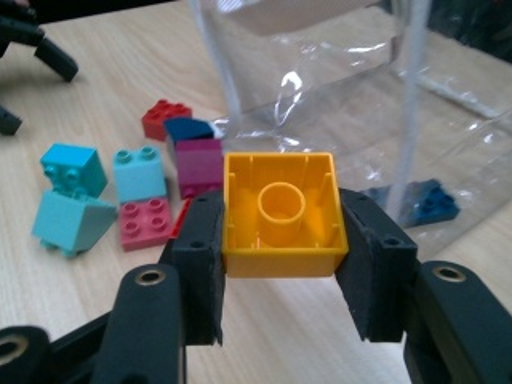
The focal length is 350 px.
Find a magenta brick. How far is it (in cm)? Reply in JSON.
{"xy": [144, 215], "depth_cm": 22.6}
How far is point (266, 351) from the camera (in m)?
0.178
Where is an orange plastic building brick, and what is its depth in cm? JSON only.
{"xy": [282, 236], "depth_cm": 10.0}
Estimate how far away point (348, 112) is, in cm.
33.4
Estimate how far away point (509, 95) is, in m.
0.362
